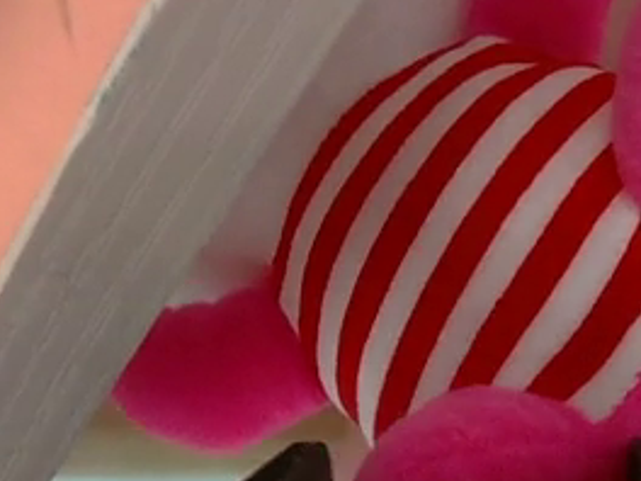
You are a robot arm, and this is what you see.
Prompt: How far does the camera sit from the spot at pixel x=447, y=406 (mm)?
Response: I'd say 121 mm.

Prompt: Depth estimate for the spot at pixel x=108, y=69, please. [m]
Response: Estimated at 0.069 m.

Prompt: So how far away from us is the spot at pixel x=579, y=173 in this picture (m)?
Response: The camera is 0.135 m from the spot at pixel x=579, y=173.

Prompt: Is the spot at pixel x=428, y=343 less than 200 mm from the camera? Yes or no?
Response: Yes.

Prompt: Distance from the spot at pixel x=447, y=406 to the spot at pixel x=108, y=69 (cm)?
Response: roughly 6.8 cm

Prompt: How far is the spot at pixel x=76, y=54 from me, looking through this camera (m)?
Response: Estimated at 0.072 m.

